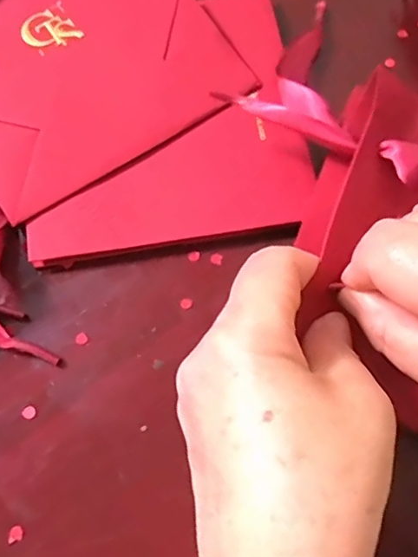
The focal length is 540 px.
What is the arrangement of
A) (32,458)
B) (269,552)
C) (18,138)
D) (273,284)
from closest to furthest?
1. (269,552)
2. (273,284)
3. (32,458)
4. (18,138)

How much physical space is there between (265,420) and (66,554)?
0.127 metres

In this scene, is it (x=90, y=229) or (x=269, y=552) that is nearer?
(x=269, y=552)

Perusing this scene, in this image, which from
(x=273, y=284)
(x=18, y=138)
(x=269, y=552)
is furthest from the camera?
(x=18, y=138)

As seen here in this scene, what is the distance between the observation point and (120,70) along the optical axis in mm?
283

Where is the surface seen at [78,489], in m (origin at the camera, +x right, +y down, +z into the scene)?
(-0.055, 0.090, 0.233)

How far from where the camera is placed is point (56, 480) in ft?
0.772

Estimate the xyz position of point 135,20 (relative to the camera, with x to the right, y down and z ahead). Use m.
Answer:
(-0.038, -0.136, 0.294)

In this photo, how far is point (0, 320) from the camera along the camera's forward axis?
10.19 inches

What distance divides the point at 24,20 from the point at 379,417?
0.900 feet

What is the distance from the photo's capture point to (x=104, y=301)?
26.0 cm

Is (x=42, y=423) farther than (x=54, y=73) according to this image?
No

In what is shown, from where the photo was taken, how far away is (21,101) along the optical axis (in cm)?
27.9

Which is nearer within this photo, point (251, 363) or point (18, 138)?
point (251, 363)

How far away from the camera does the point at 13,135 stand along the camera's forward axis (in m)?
0.270

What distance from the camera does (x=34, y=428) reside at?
242mm

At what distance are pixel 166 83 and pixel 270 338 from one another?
168 millimetres

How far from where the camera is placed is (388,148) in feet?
0.754

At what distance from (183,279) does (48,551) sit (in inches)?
5.07

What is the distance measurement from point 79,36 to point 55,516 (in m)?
0.237

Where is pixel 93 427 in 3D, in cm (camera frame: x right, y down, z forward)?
(-5.0, 6.5, 24.2)

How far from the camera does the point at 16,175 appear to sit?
26.6cm

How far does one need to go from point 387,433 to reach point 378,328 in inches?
1.86
